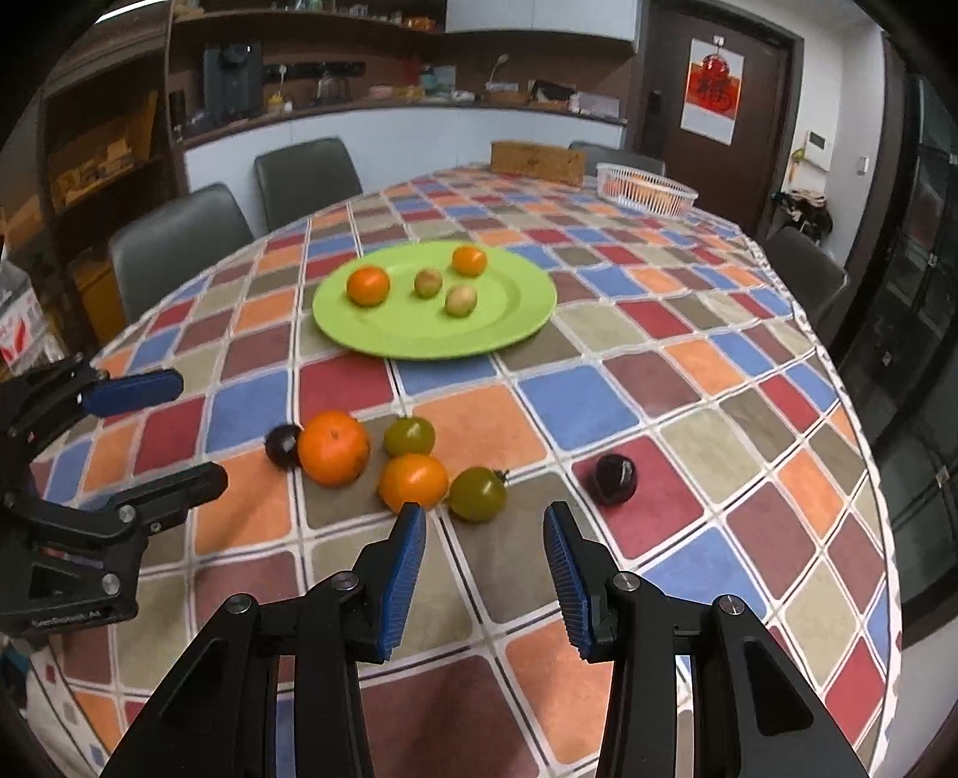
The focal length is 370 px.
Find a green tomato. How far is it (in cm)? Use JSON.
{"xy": [407, 435], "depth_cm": 19.3}
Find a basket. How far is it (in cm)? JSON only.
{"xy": [630, 187], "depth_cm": 68.5}
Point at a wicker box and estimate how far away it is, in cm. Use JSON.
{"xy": [550, 163], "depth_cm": 79.3}
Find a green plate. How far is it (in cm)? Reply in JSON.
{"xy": [517, 292], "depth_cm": 33.1}
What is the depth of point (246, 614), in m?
0.060
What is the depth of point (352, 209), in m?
0.579
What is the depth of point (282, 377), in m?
0.252
